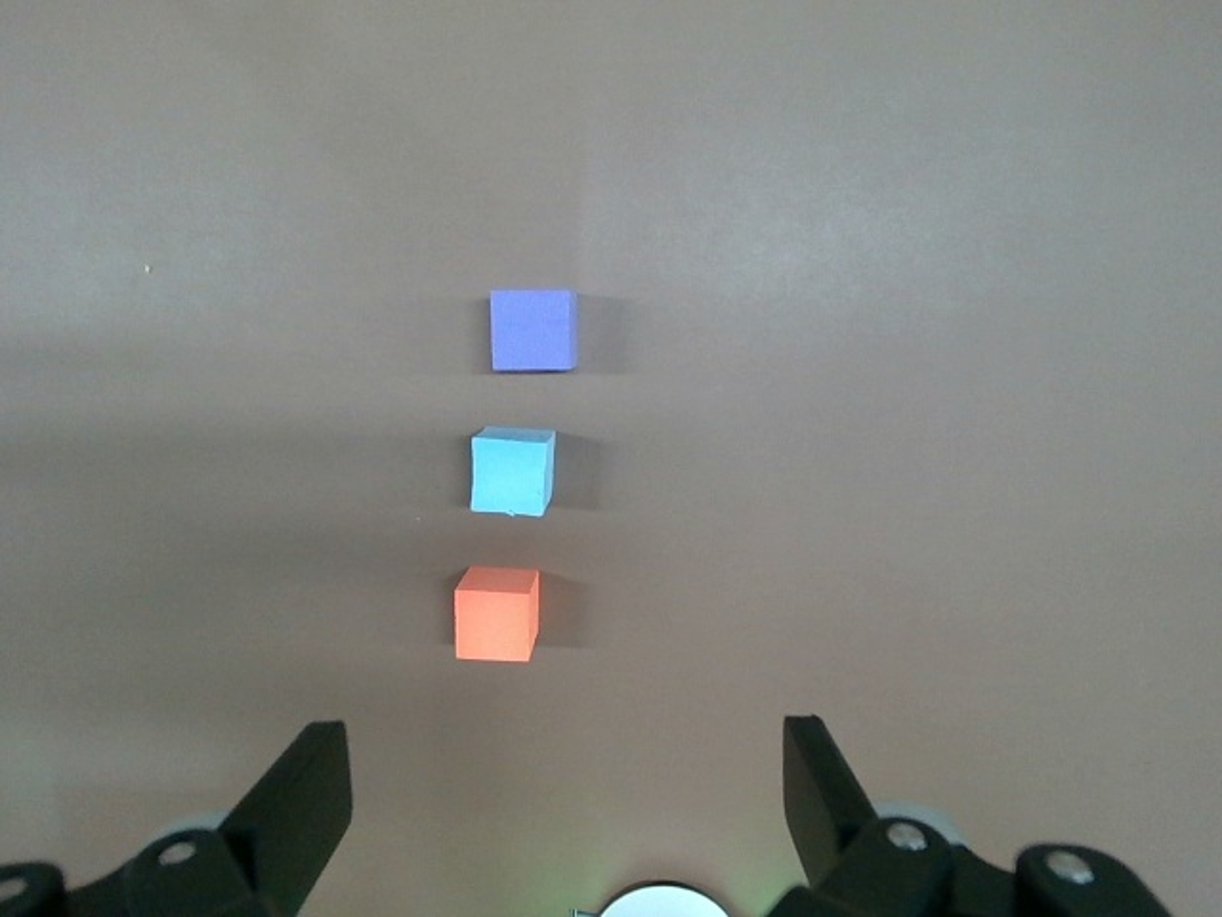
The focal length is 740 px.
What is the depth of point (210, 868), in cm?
10.0
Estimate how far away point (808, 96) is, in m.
0.568
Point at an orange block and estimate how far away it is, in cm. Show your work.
Position in the image: (493, 597)
Edges: (494, 660), (498, 569)
Apparent size = sqrt((498 - 494)**2 + (660 - 569)**2) = 91 px
Real size ~ 7.7 cm
Depth = focal length * real size / apparent size = 740 * 7.7 / 91 = 62.6 cm
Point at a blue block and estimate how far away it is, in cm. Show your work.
Position in the image: (510, 459)
Edges: (471, 470), (551, 472)
Apparent size = sqrt((551 - 471)**2 + (472 - 470)**2) = 80 px
Real size ~ 6.3 cm
Depth = focal length * real size / apparent size = 740 * 6.3 / 80 = 58.3 cm
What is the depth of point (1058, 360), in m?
0.597
